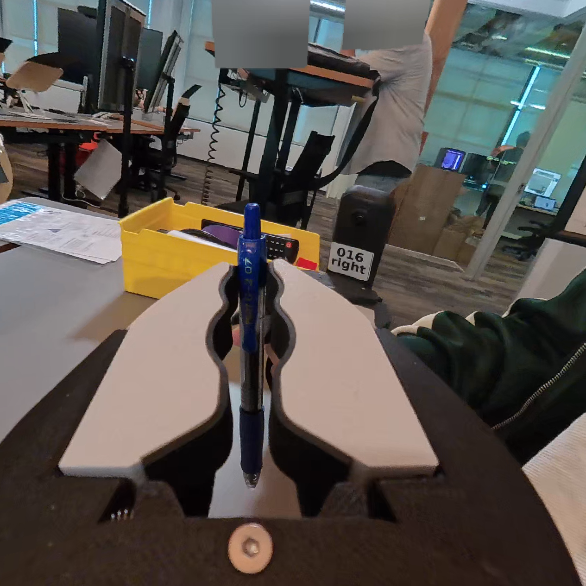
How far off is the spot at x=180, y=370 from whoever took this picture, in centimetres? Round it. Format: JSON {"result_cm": 8}
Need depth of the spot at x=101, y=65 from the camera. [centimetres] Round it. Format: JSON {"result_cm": 108}
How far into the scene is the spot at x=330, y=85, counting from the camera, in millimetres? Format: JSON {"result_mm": 1697}
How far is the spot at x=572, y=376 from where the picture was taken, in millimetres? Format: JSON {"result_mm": 380}
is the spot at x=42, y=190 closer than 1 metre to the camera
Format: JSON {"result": false}
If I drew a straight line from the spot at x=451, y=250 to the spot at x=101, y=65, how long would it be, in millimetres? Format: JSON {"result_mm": 4281}
